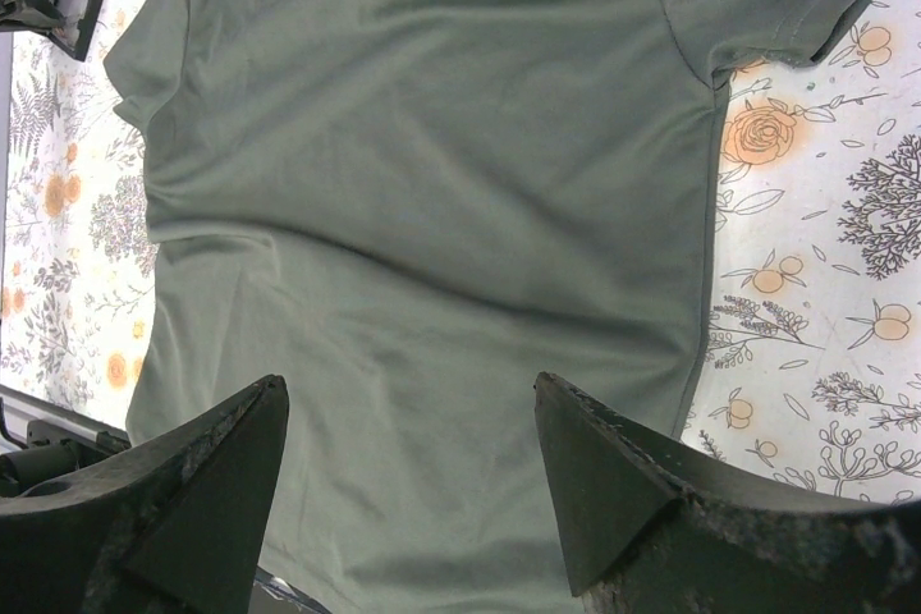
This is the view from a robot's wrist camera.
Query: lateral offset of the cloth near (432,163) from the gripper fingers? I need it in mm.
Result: 13 millimeters right
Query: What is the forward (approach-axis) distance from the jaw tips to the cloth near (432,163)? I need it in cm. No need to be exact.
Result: 21 centimeters
